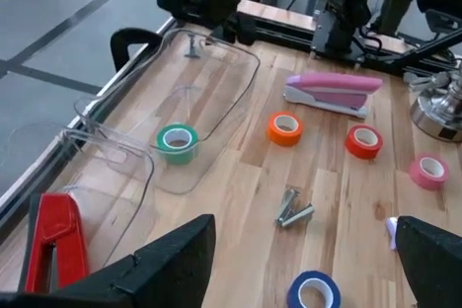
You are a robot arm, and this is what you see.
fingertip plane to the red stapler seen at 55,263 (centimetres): 18.7
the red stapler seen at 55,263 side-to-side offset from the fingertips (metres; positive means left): 0.247
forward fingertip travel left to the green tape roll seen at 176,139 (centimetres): 39.0
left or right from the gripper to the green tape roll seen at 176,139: left
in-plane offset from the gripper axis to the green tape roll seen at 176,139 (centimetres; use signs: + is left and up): (17.0, -5.4)
